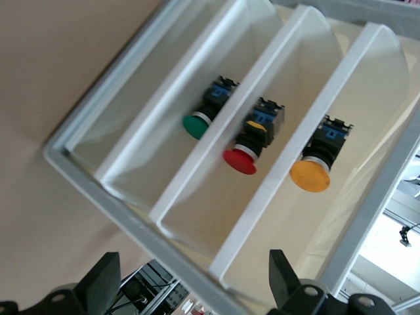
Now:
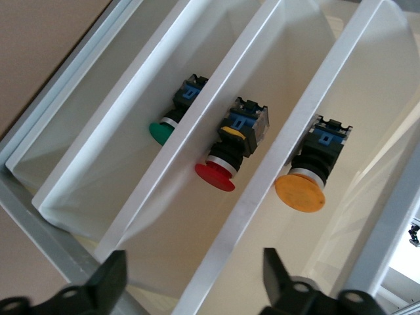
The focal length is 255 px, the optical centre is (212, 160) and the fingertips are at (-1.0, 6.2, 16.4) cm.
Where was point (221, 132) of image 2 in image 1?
[246, 126]
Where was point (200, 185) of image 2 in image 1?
[225, 169]
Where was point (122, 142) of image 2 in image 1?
[162, 131]
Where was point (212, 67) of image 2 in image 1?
[235, 71]
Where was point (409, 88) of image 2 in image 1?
[401, 96]
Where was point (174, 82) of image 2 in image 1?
[205, 82]
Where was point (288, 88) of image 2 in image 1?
[298, 92]
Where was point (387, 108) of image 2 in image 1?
[382, 112]
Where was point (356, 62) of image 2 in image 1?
[358, 74]
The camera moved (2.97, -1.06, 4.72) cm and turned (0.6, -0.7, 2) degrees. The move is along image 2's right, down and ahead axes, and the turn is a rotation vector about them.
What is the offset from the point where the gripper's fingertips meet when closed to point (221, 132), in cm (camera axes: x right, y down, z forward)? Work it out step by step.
Match in image 1: (246, 126)
Lens distortion: small
With the camera's turn undone = (246, 126) rotated by (-0.6, 0.7, -2) degrees = (248, 127)
Parallax in x = 248 - 221 = 27 px
Pixels from centre = 248 - 212 = 36 px
Depth = (focal length * move right - pixels from centre * move ahead) / parallax = (255 * 2.97 - 36 * 4.72) / 27 = (757.35 - 169.92) / 27 = 587.43 / 27 = 21.8 cm
Right of the camera = (x - centre x) * depth / focal length = (221 - 212) * 21.8 / 255 = 0.8 cm
Down from the camera = (y - centre y) * depth / focal length = (132 - 160) * 21.8 / 255 = -2.4 cm
Offset = (right, down, depth) - fingertips = (0.8, -2.4, 21.8) - (-1.0, 6.2, 16.4) = (1.8, -8.6, 5.4) cm
If I closed now, would that point be between the fingertips? no
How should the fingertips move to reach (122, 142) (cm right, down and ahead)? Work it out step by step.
Match in image 1: (162, 131)
Lens distortion: small
With the camera's turn undone = (162, 131) rotated by (-0.6, 0.7, -2) degrees = (164, 135)
Parallax in x = 164 - 122 = 42 px
Pixels from centre = 164 - 212 = -48 px
Depth = (focal length * move right - pixels from centre * move ahead) / parallax = (255 * 2.97 - (-48) * 4.72) / 42 = (757.35 - (-226.56)) / 42 = 983.91 / 42 = 23.4 cm
Right of the camera = (x - centre x) * depth / focal length = (122 - 212) * 23.4 / 255 = -8.3 cm
Down from the camera = (y - centre y) * depth / focal length = (142 - 160) * 23.4 / 255 = -1.7 cm
Offset = (right, down, depth) - fingertips = (-8.3, -1.7, 23.4) - (-1.0, 6.2, 16.4) = (-7.3, -7.9, 7.0) cm
If I closed now, would that point be between the fingertips? no
